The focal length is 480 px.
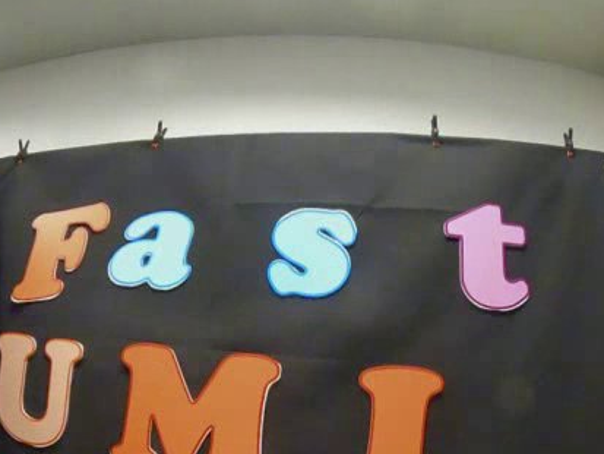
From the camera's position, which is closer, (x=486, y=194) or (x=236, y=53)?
(x=486, y=194)

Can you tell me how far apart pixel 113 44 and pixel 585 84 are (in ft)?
8.347

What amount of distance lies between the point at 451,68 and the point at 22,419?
2.282m

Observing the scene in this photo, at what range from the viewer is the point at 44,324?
39.11 inches

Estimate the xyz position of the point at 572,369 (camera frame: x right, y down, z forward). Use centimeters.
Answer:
(52.0, 28.9, 74.0)

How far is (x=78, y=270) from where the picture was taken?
1066mm

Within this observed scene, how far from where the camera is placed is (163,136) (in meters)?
1.314

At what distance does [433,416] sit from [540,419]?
0.685 feet

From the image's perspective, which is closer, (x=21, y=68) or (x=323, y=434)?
(x=323, y=434)

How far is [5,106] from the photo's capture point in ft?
7.501

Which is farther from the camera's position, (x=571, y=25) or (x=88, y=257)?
(x=571, y=25)

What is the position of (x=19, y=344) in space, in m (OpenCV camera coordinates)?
(-0.719, 0.293, 0.977)

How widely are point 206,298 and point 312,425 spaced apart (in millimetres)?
373

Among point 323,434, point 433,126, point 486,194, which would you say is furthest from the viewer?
point 433,126

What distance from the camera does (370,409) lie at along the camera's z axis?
0.776 meters

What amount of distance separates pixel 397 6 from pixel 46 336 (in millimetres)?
2094

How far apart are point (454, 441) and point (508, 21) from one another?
2106 mm

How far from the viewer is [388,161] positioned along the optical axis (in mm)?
1107

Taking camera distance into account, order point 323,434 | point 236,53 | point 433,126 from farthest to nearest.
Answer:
point 236,53, point 433,126, point 323,434

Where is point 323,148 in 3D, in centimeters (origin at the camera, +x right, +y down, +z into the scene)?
(5.3, -22.6, 116.2)

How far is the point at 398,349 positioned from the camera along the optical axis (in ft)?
2.721

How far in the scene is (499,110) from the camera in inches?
74.42

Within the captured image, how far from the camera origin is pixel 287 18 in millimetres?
2160
